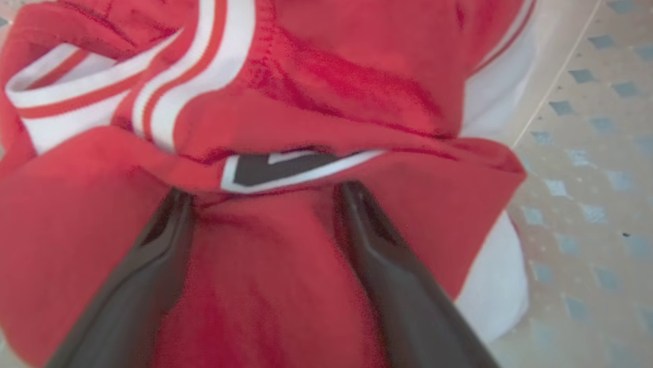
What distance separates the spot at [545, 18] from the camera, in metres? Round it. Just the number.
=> 0.14
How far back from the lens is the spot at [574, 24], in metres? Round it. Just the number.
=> 0.14
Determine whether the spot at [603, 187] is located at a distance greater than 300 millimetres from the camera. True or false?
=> false
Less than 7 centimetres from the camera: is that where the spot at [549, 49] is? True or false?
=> false
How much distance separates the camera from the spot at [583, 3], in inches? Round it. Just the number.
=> 5
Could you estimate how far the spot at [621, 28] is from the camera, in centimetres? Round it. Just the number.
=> 12
